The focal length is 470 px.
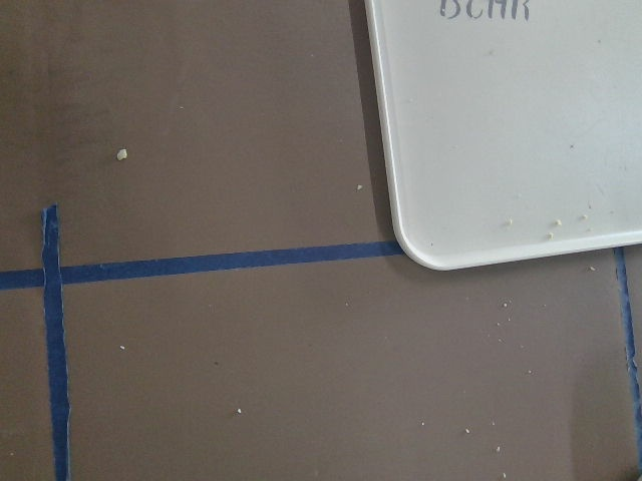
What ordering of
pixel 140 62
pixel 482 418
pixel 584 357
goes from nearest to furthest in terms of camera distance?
pixel 140 62 → pixel 482 418 → pixel 584 357

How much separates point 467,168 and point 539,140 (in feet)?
0.220

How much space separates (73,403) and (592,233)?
1.217 ft

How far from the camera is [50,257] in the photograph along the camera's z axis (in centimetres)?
25.5

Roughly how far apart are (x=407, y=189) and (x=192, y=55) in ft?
0.529

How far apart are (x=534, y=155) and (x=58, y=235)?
323mm

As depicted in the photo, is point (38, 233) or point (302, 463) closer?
point (38, 233)

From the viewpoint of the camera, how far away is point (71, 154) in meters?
0.262

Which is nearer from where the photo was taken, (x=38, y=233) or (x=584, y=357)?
(x=38, y=233)

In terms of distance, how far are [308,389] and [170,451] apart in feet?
0.284

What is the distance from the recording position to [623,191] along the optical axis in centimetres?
37.0

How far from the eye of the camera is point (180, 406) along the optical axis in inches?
10.57

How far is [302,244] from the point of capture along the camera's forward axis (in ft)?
0.969

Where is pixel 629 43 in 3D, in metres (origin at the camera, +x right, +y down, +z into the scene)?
(0.254, -0.165, 0.383)

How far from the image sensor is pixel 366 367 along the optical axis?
0.989ft

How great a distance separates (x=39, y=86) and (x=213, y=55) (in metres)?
0.099

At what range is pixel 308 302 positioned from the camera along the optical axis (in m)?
0.294

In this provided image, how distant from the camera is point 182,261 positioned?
274 millimetres

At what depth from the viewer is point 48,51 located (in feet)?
0.861

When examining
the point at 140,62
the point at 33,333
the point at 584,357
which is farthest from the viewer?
the point at 584,357

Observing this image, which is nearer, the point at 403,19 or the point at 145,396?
the point at 145,396

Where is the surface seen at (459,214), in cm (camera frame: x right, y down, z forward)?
(9.7, -2.0, 32.6)

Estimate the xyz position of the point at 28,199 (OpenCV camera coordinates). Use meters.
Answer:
(-0.160, -0.024, 0.254)
